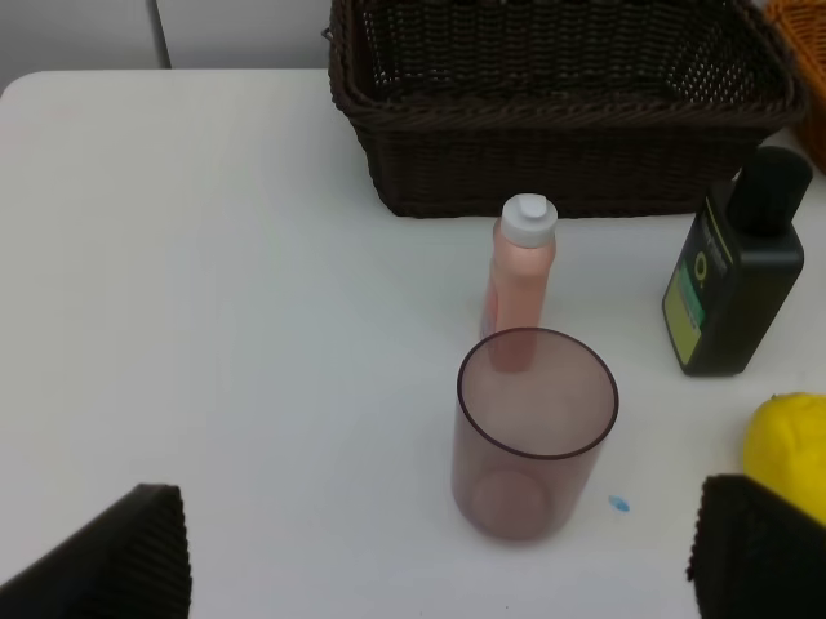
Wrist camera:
Dragging the dark green bottle at (x=738, y=270) to the right in the image: away from the centre or toward the centre?
Answer: away from the centre
To push the cup toward the dark green bottle at (x=738, y=270), should I put my hand on the right or left side of the cup, as seen from the camera?
Answer: left
Which side, right or left, should the arm veer to deliberately nudge the lemon?
Answer: right
If you read the image row by row starting at the bottom edge, which of the lemon or the dark green bottle at (x=738, y=270) comes up first?
Answer: the lemon
From the camera's view, is it untrue that the lemon is not to the right of the cup?
Answer: yes
